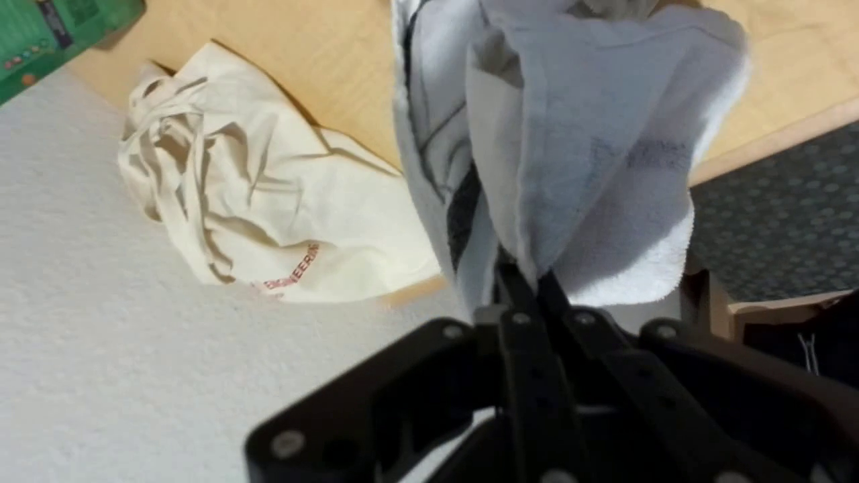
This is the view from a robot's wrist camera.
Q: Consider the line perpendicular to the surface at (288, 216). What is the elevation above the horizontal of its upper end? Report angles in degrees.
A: Roughly 25 deg.
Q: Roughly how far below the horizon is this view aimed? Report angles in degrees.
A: Roughly 35 deg.
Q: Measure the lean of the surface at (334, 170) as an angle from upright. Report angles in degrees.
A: Roughly 67 deg.
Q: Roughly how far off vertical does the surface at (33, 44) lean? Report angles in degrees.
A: Roughly 2 deg.
